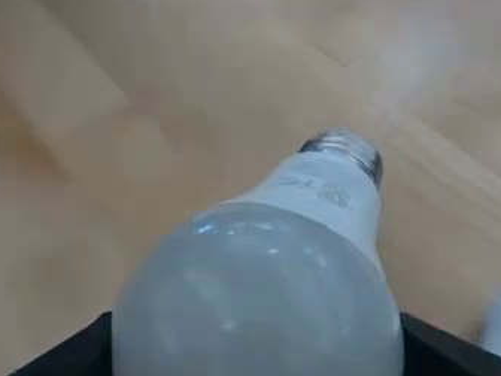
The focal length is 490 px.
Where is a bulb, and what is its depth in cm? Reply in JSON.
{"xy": [258, 339], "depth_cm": 7.9}
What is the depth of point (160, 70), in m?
0.240
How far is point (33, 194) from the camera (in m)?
0.211
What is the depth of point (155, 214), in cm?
19.6
